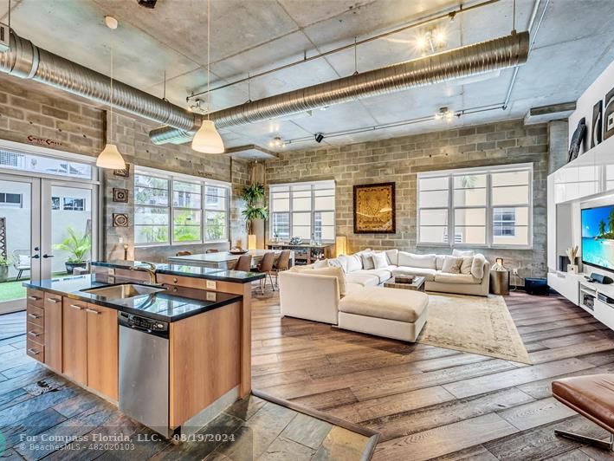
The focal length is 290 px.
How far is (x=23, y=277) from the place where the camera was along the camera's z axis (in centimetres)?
470

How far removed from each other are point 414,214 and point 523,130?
2752 mm

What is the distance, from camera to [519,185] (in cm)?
595

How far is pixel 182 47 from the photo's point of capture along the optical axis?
11.3 feet

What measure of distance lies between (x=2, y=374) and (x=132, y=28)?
3.58 m

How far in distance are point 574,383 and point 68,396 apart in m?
3.53

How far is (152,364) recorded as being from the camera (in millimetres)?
1824

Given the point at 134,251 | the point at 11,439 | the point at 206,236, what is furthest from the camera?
the point at 206,236

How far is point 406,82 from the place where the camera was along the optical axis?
3.31 m

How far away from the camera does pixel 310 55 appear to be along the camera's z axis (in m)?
3.58

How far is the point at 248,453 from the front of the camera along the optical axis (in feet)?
5.67

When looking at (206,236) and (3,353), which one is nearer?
(3,353)

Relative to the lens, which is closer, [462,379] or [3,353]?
[462,379]

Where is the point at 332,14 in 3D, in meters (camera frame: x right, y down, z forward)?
(0.26, -2.16, 2.85)

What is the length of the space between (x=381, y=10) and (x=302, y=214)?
6045 mm

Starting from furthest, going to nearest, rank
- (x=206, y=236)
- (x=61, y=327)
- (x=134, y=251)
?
(x=206, y=236) → (x=134, y=251) → (x=61, y=327)

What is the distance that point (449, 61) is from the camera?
3.00 m

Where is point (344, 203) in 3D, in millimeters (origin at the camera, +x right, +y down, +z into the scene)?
(1033, -742, 7746)

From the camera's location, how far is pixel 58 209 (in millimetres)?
5017

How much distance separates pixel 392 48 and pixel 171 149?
17.4ft

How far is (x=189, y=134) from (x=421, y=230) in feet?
17.9

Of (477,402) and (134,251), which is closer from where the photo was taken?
(477,402)

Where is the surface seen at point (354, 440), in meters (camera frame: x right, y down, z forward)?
(0.31, 1.34, 1.81)
